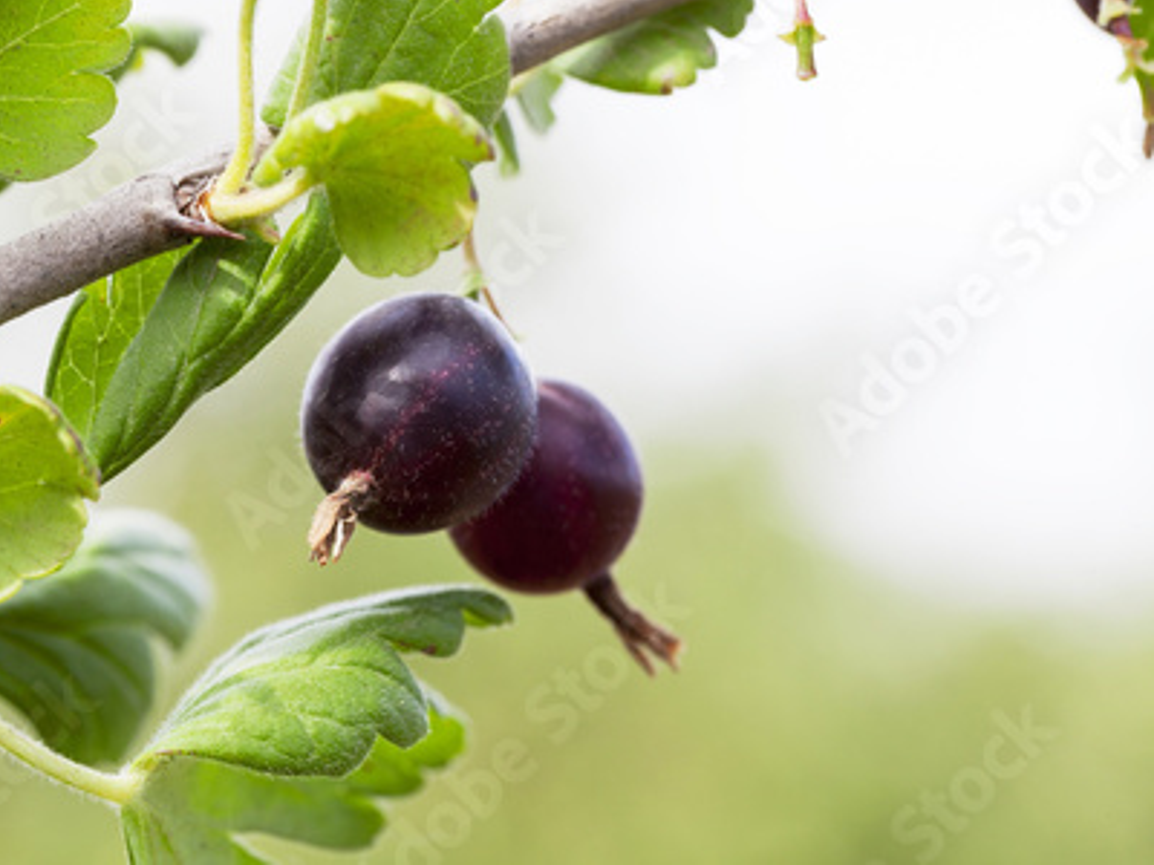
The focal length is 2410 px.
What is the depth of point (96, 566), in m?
0.176
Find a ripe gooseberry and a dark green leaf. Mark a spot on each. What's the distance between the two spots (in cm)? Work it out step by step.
Ripe gooseberry: at (569, 517), depth ≈ 15.5 cm
Dark green leaf: at (321, 684), depth ≈ 13.1 cm
Difference in the image plane ≈ 1.7 cm
Depth difference = 15.5 - 13.1 = 2.4 cm
Total distance = √(difference in the image plane² + depth difference²) = √(1.7² + 2.4²) = 2.9 cm
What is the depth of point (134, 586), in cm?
17.7
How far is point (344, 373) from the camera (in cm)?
13.4
